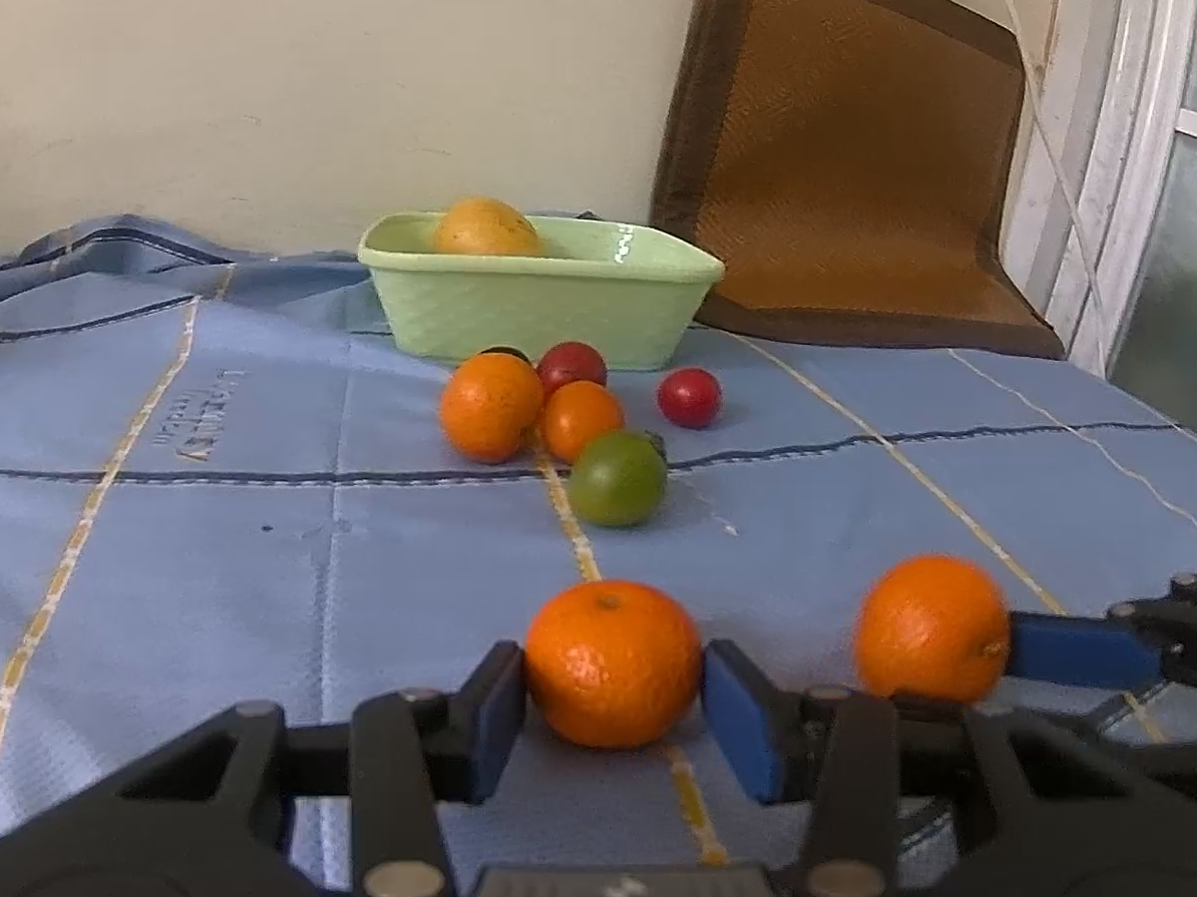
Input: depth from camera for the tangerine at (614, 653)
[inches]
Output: 5.8
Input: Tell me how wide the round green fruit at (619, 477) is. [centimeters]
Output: 3.0
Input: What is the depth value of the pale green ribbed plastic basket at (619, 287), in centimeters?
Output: 32.3
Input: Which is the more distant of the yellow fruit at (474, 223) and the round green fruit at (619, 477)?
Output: yellow fruit
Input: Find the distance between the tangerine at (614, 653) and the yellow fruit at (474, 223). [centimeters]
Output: 31.9
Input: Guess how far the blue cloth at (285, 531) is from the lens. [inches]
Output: 8.3
